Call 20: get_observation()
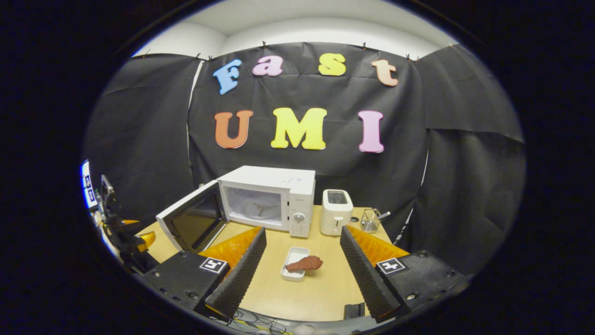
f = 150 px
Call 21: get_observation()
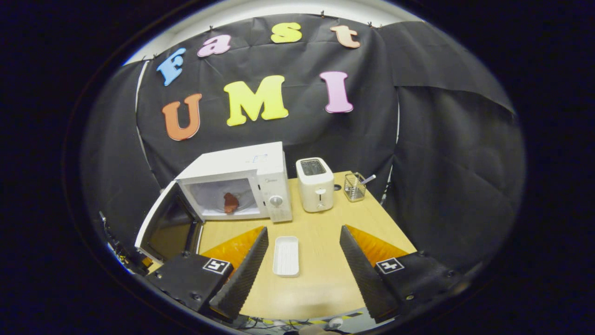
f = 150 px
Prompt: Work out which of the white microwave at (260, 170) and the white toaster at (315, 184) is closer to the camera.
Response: white microwave

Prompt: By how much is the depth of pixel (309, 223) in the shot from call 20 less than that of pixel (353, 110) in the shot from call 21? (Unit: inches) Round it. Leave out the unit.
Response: 9

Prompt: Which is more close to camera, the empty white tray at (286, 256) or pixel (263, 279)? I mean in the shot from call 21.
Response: pixel (263, 279)

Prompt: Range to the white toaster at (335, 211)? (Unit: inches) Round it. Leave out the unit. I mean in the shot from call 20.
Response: 21

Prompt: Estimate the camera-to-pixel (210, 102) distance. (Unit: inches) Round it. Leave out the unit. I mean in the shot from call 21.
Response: 26

